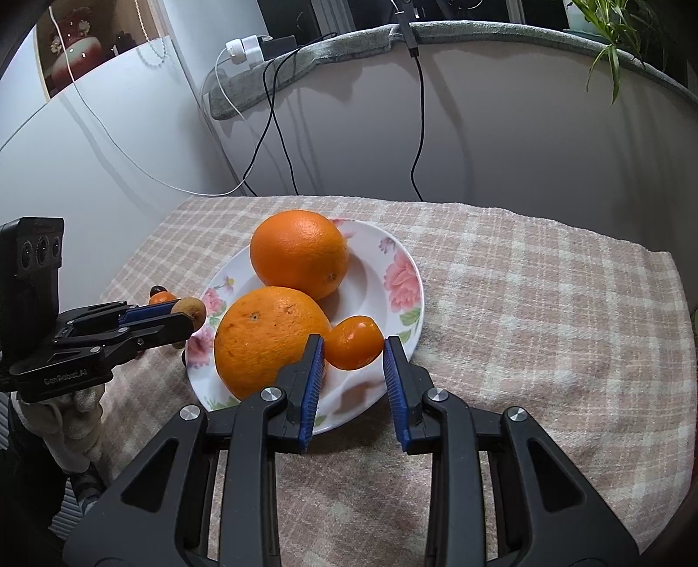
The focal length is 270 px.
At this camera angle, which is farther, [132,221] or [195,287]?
[132,221]

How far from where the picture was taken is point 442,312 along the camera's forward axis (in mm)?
181

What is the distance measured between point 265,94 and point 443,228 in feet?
1.306

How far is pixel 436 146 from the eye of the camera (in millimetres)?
353

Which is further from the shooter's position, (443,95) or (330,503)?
(443,95)

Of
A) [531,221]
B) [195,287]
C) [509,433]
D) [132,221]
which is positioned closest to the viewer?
[509,433]

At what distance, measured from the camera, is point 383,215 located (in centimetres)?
27.0

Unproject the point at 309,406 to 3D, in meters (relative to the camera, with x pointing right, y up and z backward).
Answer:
(-0.014, -0.043, -0.080)

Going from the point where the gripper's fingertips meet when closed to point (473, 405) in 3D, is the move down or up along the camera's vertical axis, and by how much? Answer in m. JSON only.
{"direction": "down", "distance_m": 0.039}

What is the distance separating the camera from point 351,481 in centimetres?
11.9

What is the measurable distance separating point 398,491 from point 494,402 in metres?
0.075

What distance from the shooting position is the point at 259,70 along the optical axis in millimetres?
348

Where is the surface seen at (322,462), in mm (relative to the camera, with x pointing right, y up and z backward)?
(-17, -108, -130)

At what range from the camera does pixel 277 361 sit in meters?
0.124

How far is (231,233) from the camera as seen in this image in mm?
324

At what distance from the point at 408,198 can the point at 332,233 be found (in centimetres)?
31.4

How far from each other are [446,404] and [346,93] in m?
0.418

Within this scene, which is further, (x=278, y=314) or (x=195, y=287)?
(x=195, y=287)

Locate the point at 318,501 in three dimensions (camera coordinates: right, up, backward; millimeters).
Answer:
(-19, -128, -113)

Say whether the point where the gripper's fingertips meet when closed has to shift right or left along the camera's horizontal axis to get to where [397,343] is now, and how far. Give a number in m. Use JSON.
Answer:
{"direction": "right", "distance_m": 0.019}

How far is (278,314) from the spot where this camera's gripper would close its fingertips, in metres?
0.043

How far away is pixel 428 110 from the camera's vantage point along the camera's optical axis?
1.026 feet

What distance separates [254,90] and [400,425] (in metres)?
0.533

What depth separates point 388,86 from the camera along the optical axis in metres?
0.309

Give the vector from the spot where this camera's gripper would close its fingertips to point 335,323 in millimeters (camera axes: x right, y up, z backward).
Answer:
(-12, 3, -62)

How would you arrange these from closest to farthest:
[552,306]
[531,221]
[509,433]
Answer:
[509,433] < [552,306] < [531,221]

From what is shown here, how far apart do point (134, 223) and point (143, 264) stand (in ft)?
0.410
